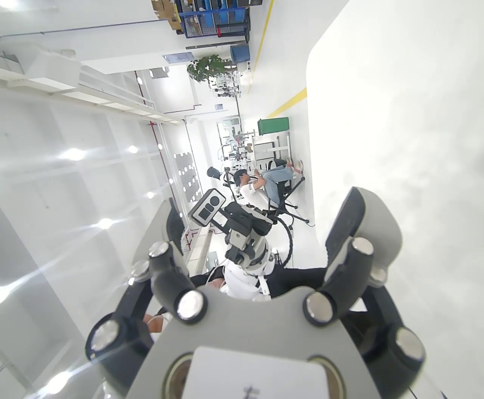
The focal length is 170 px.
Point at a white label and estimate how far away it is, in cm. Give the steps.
Position in the image: (219, 373)
Opposite edges: (188, 372), (325, 372)
Size in the image = 325 - 188 = 137 px
True size ~ 3.6 cm
Depth = focal length * true size / size in the image = 170 * 3.6 / 137 = 4.5 cm
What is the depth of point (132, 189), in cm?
499.1
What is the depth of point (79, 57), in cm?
377.4
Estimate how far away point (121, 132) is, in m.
5.053
